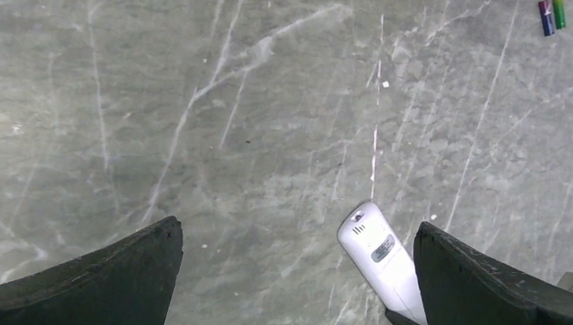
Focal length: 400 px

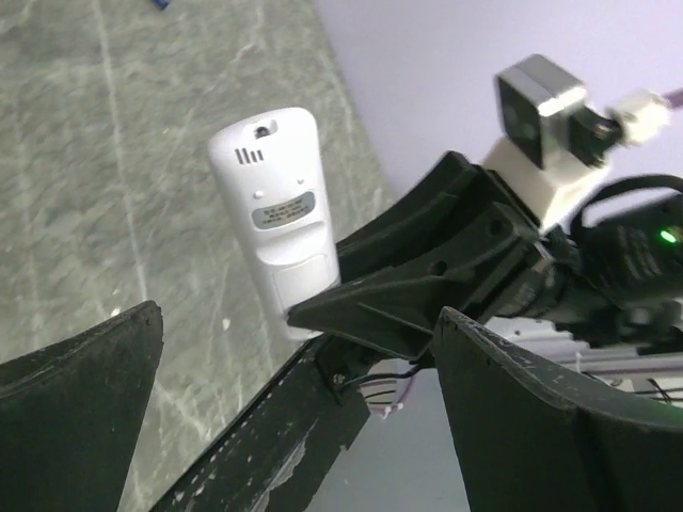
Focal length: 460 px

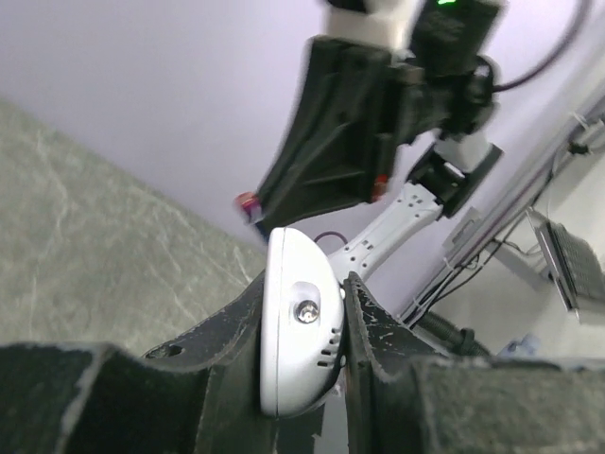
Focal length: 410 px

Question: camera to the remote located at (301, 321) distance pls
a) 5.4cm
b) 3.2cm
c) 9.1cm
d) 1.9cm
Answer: c) 9.1cm

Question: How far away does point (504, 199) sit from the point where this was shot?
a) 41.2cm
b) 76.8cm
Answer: b) 76.8cm

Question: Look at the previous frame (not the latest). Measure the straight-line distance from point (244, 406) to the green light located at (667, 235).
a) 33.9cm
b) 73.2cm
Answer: a) 33.9cm

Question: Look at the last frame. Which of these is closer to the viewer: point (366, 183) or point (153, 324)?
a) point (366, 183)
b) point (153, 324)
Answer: a) point (366, 183)

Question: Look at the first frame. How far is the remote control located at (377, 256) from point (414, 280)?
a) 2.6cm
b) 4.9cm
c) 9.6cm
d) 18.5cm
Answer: b) 4.9cm

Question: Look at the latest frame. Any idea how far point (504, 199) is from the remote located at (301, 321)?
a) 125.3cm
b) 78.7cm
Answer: b) 78.7cm

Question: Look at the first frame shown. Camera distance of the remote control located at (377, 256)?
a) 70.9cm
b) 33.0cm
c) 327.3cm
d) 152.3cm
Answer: b) 33.0cm

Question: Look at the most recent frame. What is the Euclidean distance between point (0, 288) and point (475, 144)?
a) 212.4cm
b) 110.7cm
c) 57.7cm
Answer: c) 57.7cm

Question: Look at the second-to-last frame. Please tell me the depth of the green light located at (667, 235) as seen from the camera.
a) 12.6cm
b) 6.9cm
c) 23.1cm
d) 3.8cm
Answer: c) 23.1cm

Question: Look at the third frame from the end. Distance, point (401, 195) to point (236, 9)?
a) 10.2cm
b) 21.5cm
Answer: b) 21.5cm

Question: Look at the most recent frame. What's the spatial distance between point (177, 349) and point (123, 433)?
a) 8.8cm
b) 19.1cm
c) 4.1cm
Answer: c) 4.1cm

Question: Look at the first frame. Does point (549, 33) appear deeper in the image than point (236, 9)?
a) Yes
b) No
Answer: a) Yes

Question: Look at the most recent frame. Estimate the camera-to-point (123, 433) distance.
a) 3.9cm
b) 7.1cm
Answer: a) 3.9cm

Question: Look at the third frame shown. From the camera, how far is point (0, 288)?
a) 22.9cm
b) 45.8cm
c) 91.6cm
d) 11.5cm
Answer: b) 45.8cm

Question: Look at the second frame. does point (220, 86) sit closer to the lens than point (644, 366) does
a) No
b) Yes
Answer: b) Yes

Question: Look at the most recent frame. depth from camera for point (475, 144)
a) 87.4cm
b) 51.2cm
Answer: b) 51.2cm

